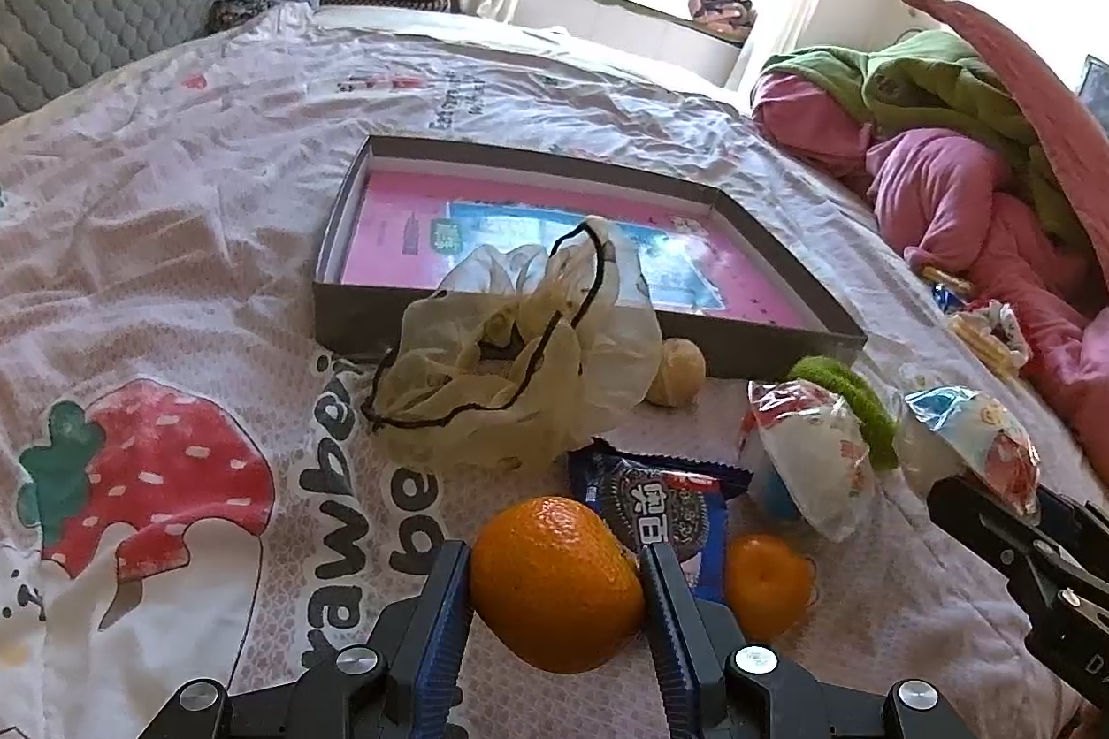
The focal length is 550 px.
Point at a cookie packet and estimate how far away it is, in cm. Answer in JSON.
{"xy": [665, 508], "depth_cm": 17.9}
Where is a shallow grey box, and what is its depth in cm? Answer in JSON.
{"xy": [784, 331], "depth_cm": 26.9}
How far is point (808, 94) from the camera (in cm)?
85.9
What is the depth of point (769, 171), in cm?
67.9
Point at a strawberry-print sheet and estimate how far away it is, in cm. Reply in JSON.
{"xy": [130, 305], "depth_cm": 20.4}
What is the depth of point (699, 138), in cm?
69.1
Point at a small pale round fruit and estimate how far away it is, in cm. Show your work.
Position in the image: (678, 371)
Edge pixels: (669, 407), (691, 341)
Apparent size = √((691 − 669)² + (407 − 341)²) = 70 px
Physical size ≈ 3.2 cm
Distance from the camera = focal length × physical size ÷ apparent size = 550 × 3.2 ÷ 70 = 25.1 cm
